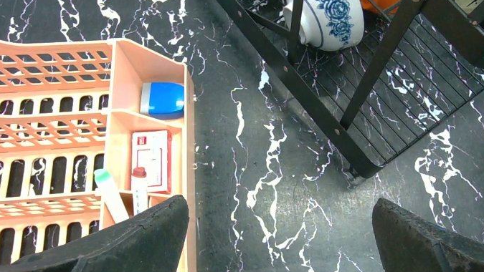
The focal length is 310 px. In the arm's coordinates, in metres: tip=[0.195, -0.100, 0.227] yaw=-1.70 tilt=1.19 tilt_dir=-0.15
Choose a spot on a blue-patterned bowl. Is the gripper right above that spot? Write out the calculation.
Blue-patterned bowl: at (329, 17)
Where the gripper would land: (271, 239)
Gap right in the picture ≈ 0.057 m
Gap up in the picture ≈ 0.228 m
Picture right, in the arm's axes = (cos(yaw), sin(yaw)) = (cos(-1.70), sin(-1.70)) = (-0.129, -0.992)
Picture up, in the arm's axes = (-sin(yaw), cos(yaw)) = (0.992, -0.129)
Move = gap right * picture right + gap up * picture up = 0.057 * (-0.129, -0.992) + 0.228 * (0.992, -0.129) = (0.219, -0.086) m
Target = tip + move = (0.195, -0.100) + (0.219, -0.086) = (0.414, -0.186) m
Distance to move = sqrt(0.219^2 + (-0.086)^2) = 0.235 m
Lined up (within 0.02 m)? 0.235 >= 0.02, so no
